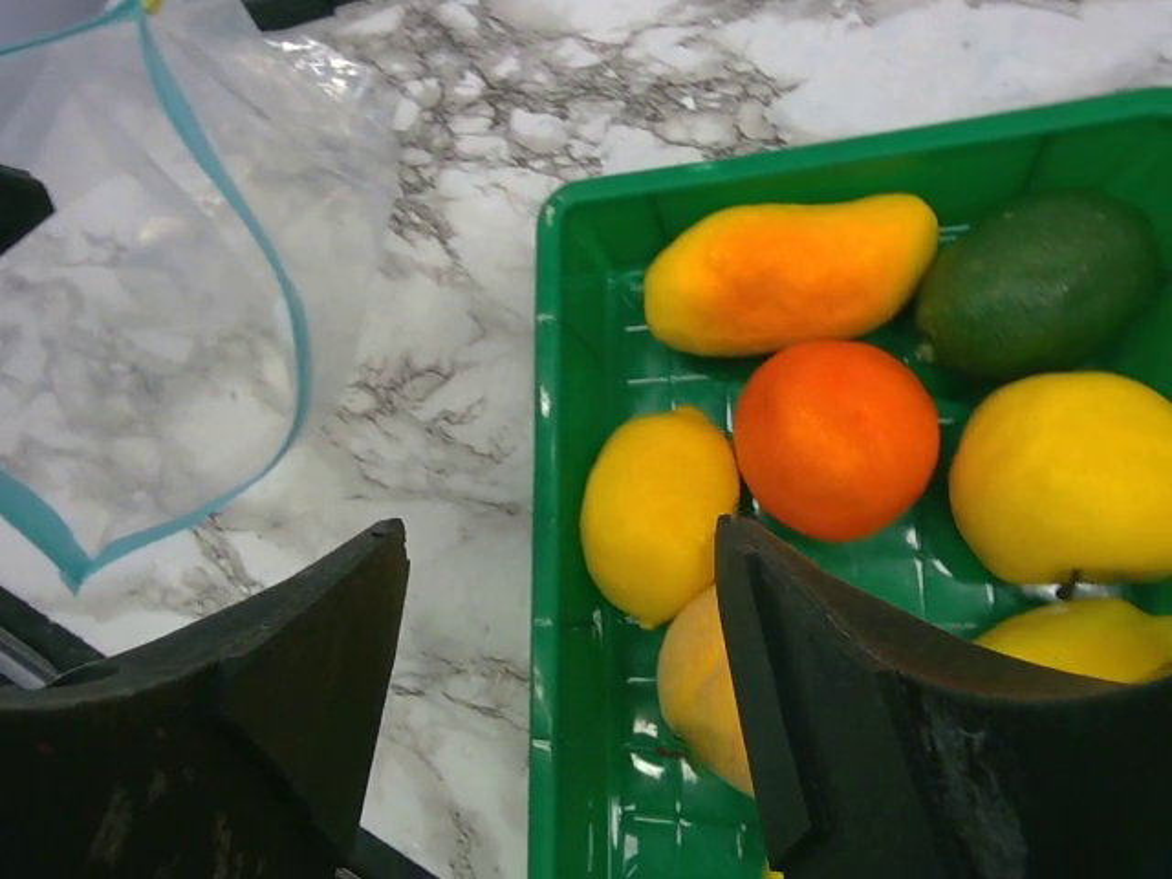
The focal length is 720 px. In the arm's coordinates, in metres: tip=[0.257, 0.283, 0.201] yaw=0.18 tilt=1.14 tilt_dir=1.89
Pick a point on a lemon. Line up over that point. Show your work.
Lemon: at (661, 484)
Spot straight below the gripper: (680, 577)
Gap right in the image ≈ -0.004 m
Gap up in the image ≈ 0.034 m
Image right, in the arm's axes = (cos(yaw), sin(yaw)) = (cos(0.18), sin(0.18)) = (0.984, 0.179)
Image up, in the arm's axes = (-sin(yaw), cos(yaw)) = (-0.179, 0.984)
Move = gap right * image right + gap up * image up = -0.004 * (0.984, 0.179) + 0.034 * (-0.179, 0.984) = (-0.010, 0.033) m
Target = tip + move = (0.257, 0.283) + (-0.010, 0.033) = (0.247, 0.316) m
Length of the move = sqrt((-0.010)^2 + 0.033^2) = 0.034 m
Already lined up (within 0.02 m)? 0.034 >= 0.02, so no
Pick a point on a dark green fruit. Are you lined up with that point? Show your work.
Dark green fruit: at (1052, 275)
Spot straight below the gripper: (680, 577)
Gap right in the image ≈ 0.136 m
Gap up in the image ≈ 0.097 m
Image right, in the arm's axes = (cos(yaw), sin(yaw)) = (cos(0.18), sin(0.18)) = (0.984, 0.179)
Image up, in the arm's axes = (-sin(yaw), cos(yaw)) = (-0.179, 0.984)
Move = gap right * image right + gap up * image up = 0.136 * (0.984, 0.179) + 0.097 * (-0.179, 0.984) = (0.116, 0.120) m
Target = tip + move = (0.257, 0.283) + (0.116, 0.120) = (0.373, 0.403) m
Length of the move = sqrt(0.116^2 + 0.120^2) = 0.167 m
Lined up (within 0.02 m)? 0.167 >= 0.02, so no
